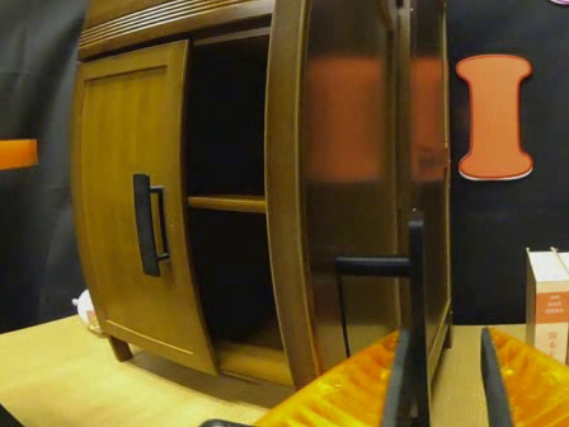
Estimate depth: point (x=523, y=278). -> Around 82.2 cm.
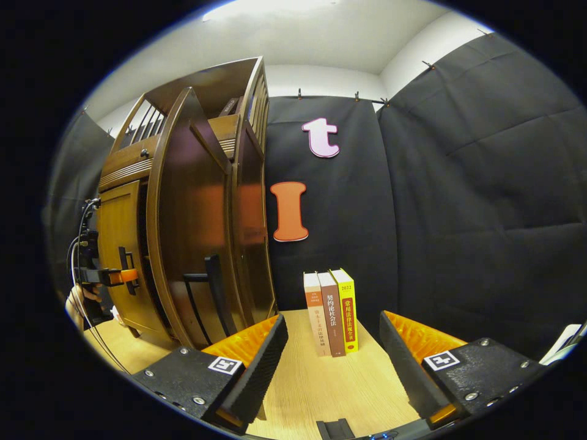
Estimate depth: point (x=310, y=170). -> Around 98.0 cm.
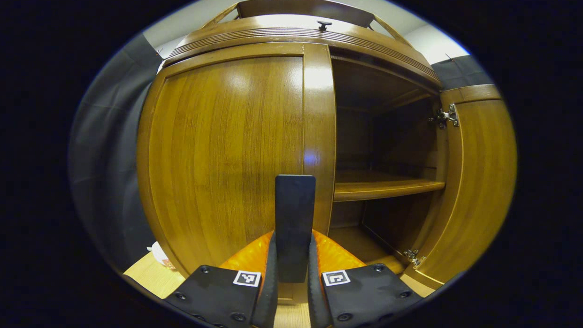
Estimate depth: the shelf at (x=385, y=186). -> Around 19.7 cm.
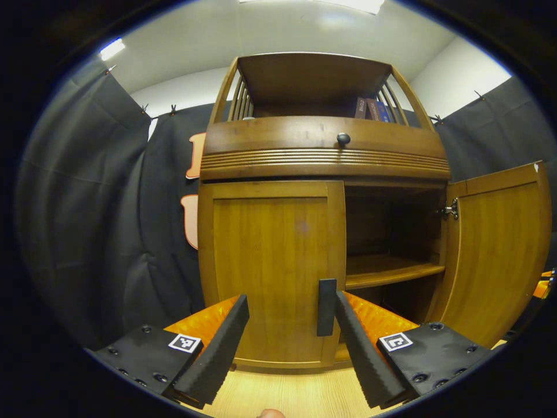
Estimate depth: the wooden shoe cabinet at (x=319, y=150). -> Around 32.2 cm.
